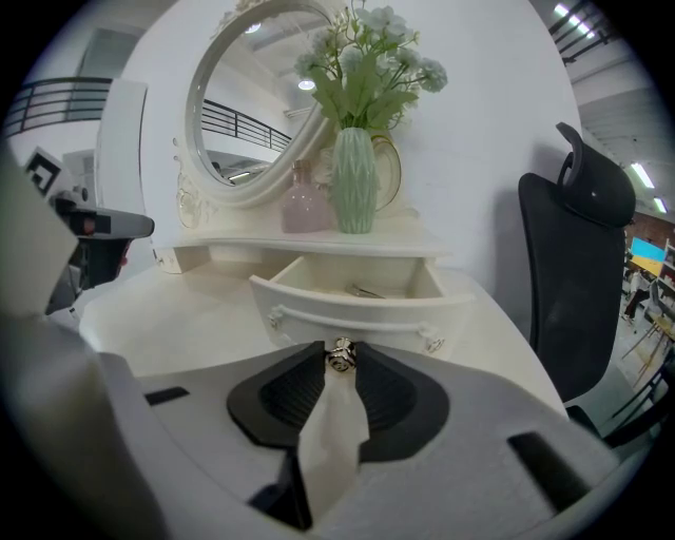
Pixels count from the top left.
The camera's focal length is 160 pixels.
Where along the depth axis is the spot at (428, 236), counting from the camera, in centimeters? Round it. 18 centimeters.
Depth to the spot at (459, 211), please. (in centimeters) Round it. 26 centimeters.
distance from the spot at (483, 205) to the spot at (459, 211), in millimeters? 57 millimeters.
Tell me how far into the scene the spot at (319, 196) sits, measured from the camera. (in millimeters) 221 millimeters.
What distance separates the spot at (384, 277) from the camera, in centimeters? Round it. 20 centimeters.
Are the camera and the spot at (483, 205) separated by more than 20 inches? No.
